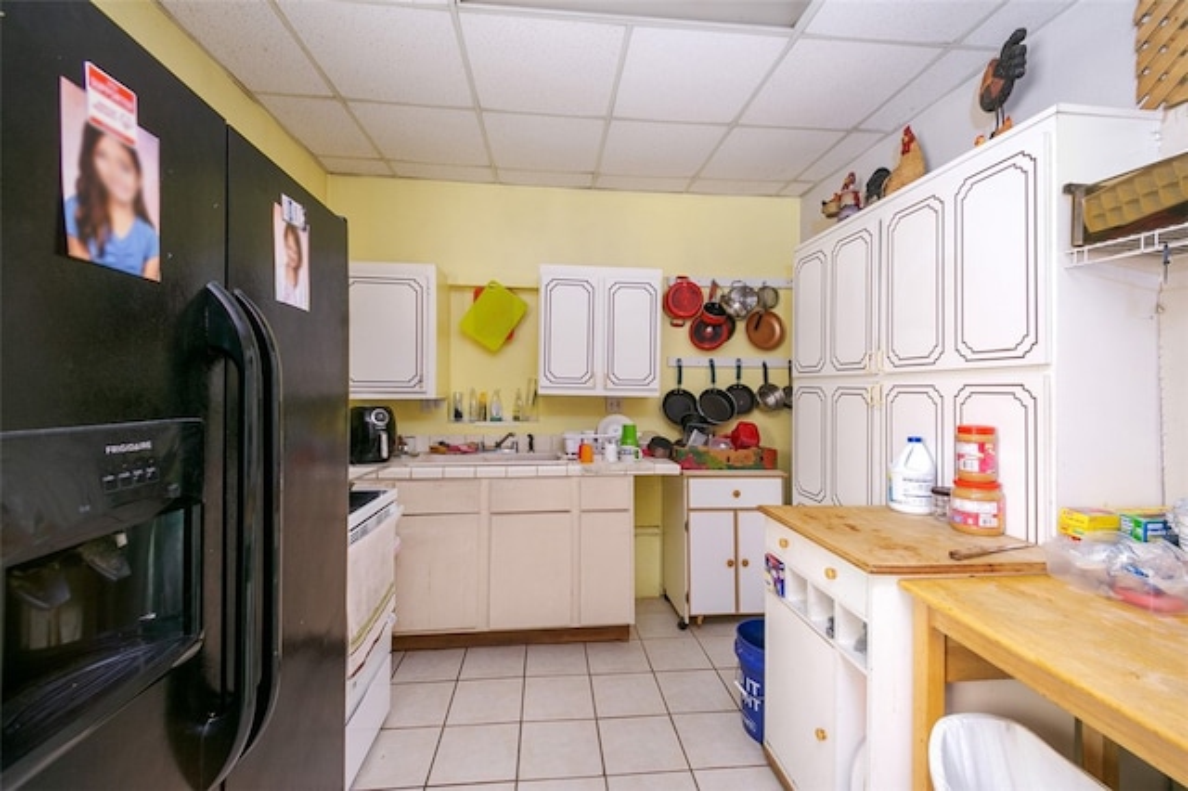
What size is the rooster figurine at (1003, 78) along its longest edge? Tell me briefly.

Around 0.36 m, longest side.

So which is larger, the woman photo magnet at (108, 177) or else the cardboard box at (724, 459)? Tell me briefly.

the cardboard box

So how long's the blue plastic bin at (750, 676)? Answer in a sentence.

I'd guess 0.37 m.

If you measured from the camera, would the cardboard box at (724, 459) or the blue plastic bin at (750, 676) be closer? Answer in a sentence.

The blue plastic bin is in front.

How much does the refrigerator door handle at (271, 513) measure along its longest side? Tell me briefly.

0.64 m.

